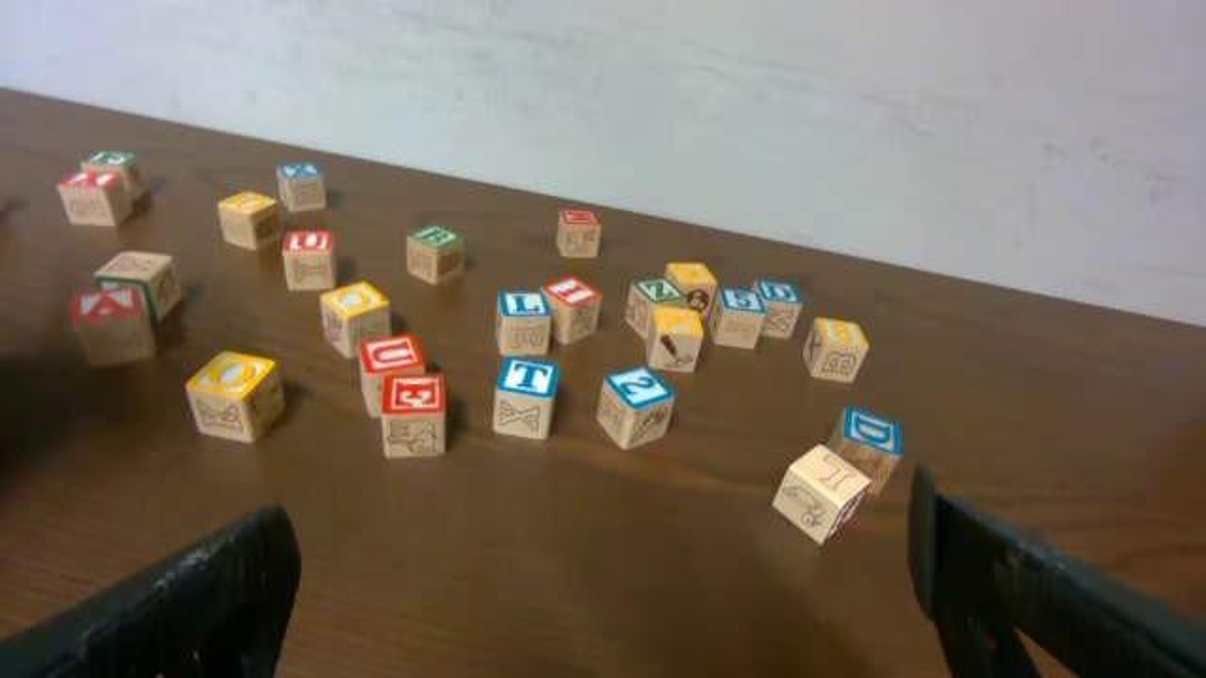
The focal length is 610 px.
Prompt: Pushed sideways the short way to the frame's border, which border does the yellow block seen at (x=228, y=377) hit, right or left?
Response: left

Prompt: Which way would a fan aimed from the yellow block seen at (x=228, y=377) at the pale block seen at (x=524, y=392) push the air, right or left as seen by the camera?
Response: right

